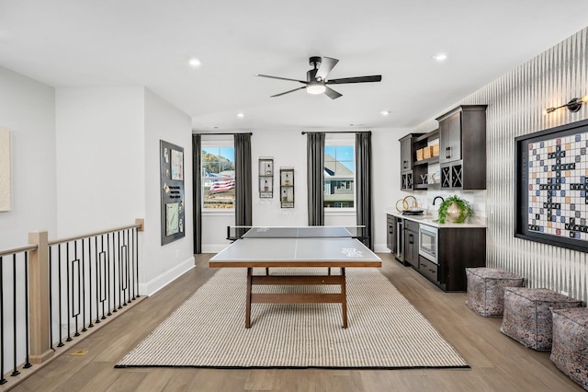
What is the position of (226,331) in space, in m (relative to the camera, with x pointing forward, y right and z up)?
(3.10, -0.63, -1.27)

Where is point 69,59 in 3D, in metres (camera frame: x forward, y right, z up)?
(3.32, -2.26, 1.37)

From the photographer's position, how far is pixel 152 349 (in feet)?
9.05

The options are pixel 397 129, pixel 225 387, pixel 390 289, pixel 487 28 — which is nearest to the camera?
pixel 225 387

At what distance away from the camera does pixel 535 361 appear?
2.55 m

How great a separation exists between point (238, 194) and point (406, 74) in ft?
14.1

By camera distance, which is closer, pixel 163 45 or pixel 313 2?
pixel 313 2

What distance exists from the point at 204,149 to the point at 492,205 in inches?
221

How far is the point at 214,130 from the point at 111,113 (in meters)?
2.95

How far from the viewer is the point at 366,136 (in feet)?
23.1

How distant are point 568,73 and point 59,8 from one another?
422 cm

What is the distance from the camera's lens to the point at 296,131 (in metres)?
7.17

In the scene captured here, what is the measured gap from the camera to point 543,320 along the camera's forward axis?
2.68 metres

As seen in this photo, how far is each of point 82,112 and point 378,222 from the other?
5648 millimetres

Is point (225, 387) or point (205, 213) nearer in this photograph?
point (225, 387)

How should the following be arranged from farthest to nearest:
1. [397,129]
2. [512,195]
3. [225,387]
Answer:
[397,129] → [512,195] → [225,387]

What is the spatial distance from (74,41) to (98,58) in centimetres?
37

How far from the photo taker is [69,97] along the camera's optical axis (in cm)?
424

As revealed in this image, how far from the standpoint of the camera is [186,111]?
5.48m

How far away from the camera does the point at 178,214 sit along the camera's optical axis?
17.1 feet

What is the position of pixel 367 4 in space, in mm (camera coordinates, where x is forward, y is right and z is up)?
(2375, 526, 1380)

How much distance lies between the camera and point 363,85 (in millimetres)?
4203

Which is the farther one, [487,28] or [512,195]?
[512,195]
